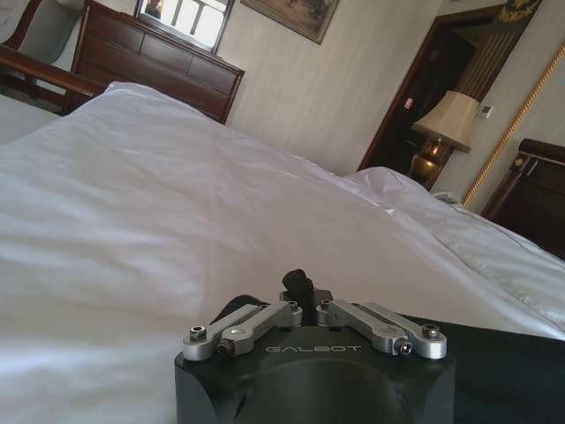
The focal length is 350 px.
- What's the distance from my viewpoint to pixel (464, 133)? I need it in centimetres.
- Approx. 231.5 cm.
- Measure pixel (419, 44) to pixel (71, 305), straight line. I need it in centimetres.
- Approx. 392.5 cm.
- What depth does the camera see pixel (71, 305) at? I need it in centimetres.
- Approx. 24.7 cm.
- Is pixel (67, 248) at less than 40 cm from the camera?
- Yes.
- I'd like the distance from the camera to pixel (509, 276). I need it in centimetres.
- Approx. 88.6 cm.
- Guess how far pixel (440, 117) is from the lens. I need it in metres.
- Approx. 2.332 m.
